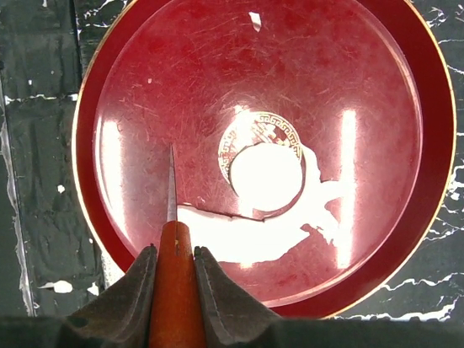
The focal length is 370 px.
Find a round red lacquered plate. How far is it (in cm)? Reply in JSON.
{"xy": [313, 76], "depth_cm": 29.6}
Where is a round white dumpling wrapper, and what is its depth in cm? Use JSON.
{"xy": [266, 168], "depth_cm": 30.6}
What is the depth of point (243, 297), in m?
0.090
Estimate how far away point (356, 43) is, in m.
0.292
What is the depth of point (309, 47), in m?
0.291
